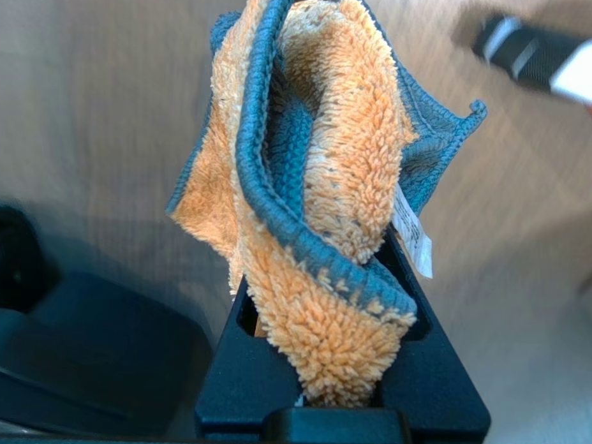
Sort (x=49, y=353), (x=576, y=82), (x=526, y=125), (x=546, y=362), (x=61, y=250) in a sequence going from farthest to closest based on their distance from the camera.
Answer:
(x=546, y=362) → (x=61, y=250) → (x=526, y=125) → (x=49, y=353) → (x=576, y=82)

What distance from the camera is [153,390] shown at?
0.372 m

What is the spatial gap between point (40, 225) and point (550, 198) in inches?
22.42

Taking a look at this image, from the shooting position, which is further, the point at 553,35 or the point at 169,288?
the point at 169,288

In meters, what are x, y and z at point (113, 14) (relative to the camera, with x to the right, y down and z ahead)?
(-0.154, -0.174, 0.342)

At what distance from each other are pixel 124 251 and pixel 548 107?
0.474m

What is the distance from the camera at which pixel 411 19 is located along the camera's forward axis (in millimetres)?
337

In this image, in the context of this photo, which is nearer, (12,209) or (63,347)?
(63,347)

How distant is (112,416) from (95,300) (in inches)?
6.06

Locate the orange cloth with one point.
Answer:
(318, 185)

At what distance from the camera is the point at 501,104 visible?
375mm

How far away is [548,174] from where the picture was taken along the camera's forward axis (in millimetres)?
418

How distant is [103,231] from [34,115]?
0.143m

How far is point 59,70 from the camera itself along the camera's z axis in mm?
370

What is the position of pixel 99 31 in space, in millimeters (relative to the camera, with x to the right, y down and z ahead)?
(-170, -164, 350)

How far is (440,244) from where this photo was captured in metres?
0.471

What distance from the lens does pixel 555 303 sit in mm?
525

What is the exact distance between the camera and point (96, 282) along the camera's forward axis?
460mm
